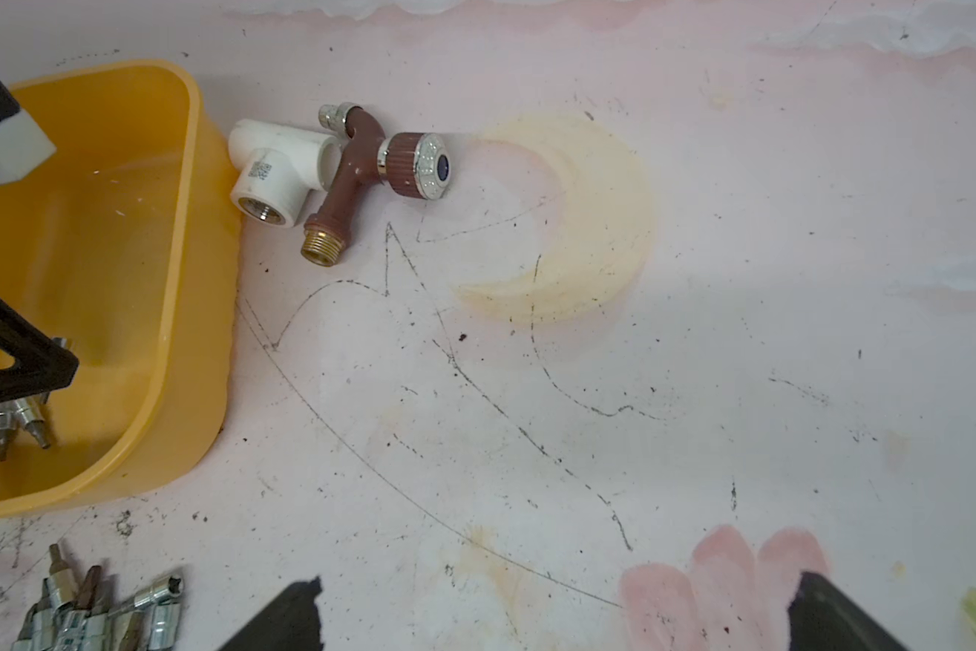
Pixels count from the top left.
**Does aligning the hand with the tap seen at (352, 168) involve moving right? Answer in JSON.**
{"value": false}

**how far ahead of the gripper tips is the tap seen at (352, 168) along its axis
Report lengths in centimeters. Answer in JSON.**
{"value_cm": 26}

